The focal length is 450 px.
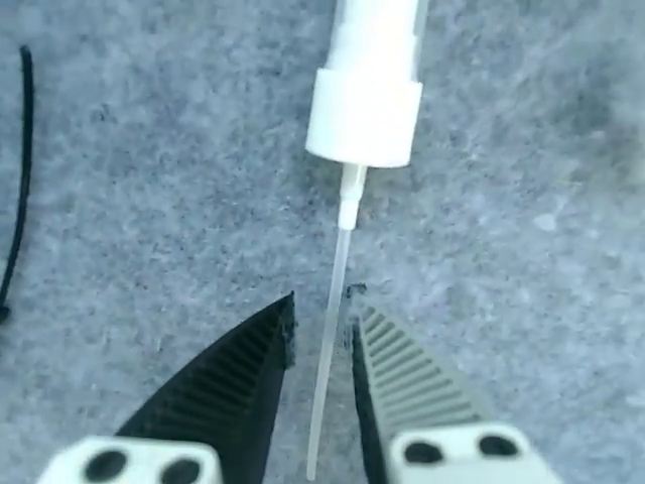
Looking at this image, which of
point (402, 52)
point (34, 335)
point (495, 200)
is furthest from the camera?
point (34, 335)

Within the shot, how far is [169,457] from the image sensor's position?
0.241 feet

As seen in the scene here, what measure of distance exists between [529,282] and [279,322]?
0.222 ft

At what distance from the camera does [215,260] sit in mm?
123

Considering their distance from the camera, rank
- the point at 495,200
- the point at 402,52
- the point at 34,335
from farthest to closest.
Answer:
the point at 34,335 > the point at 495,200 > the point at 402,52

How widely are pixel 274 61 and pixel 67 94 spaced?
50mm

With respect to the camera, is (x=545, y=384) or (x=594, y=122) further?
(x=545, y=384)

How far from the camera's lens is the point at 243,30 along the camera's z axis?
10.0cm

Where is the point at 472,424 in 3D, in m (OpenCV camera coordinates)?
(0.027, 0.032, 0.081)

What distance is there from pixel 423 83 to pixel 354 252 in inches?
1.77

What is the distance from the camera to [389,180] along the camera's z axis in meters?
0.112

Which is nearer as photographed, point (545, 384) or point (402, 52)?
point (402, 52)

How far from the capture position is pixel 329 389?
0.141m

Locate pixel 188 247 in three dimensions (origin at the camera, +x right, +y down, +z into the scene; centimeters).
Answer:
(-3.6, 0.2, 12.2)

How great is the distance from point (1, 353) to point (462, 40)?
15.4cm

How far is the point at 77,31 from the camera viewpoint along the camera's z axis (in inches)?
3.98

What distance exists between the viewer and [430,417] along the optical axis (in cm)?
8.4

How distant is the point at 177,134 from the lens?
10.9 cm

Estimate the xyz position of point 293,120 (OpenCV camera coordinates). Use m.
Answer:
(-0.007, -0.028, 0.107)

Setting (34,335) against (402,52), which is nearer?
(402,52)

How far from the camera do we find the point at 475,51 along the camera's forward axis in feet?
0.327

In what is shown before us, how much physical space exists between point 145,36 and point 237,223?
0.155 ft

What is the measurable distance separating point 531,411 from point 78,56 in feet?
0.520
